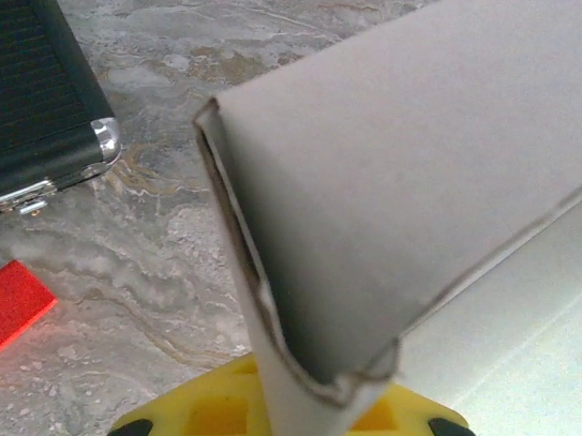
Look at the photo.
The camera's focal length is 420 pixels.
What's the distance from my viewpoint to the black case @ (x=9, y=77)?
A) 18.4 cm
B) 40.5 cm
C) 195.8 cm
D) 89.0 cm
A
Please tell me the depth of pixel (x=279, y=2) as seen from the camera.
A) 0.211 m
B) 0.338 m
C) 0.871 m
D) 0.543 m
B
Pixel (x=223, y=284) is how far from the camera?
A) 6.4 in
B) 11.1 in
B
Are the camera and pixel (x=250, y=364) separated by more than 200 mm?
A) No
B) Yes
A
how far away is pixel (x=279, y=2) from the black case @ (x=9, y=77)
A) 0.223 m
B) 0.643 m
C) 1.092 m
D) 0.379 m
A
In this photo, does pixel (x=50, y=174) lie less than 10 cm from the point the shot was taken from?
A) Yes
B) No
B
